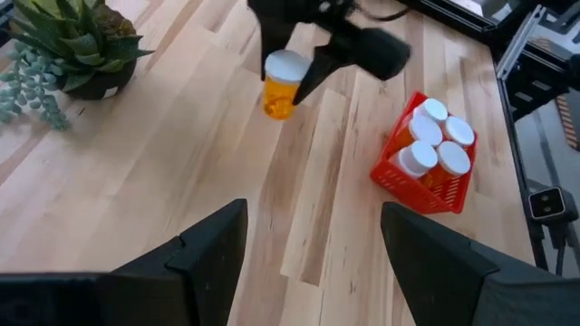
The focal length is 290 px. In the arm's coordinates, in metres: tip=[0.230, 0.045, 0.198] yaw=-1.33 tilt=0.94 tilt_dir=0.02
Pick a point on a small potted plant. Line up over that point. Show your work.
Small potted plant: pixel (53, 52)
Going straight down, the gripper lands at: (242, 296)
Gap right in the image ≈ -0.193 m
Gap up in the image ≈ 0.174 m
Image right, in the arm's axes = (cos(yaw), sin(yaw)) = (cos(-1.33), sin(-1.33)) = (0.238, -0.971)
Image up, in the arm's axes = (-sin(yaw), cos(yaw)) = (0.971, 0.238)
Move = gap right × image right + gap up × image up = -0.193 × (0.238, -0.971) + 0.174 × (0.971, 0.238) = (0.123, 0.229) m
Target = tip + move = (0.230, 0.045) + (0.123, 0.229) = (0.353, 0.274) m
Length of the move = √(0.123² + 0.229²) = 0.260 m
Lined up to begin with (within 0.02 m)? 0.260 ≥ 0.02, so no
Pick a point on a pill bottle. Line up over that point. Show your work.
Pill bottle: pixel (286, 64)
Going straight down, the gripper lands at: (242, 296)
Gap right in the image ≈ 0.010 m
Gap up in the image ≈ 0.199 m
Image right, in the arm's axes = (cos(yaw), sin(yaw)) = (cos(-1.33), sin(-1.33)) = (0.238, -0.971)
Image up, in the arm's axes = (-sin(yaw), cos(yaw)) = (0.971, 0.238)
Move = gap right × image right + gap up × image up = 0.010 × (0.238, -0.971) + 0.199 × (0.971, 0.238) = (0.196, 0.038) m
Target = tip + move = (0.230, 0.045) + (0.196, 0.038) = (0.426, 0.083) m
Length of the move = √(0.196² + 0.038²) = 0.200 m
Lined up to begin with (within 0.02 m)? 0.200 ≥ 0.02, so no
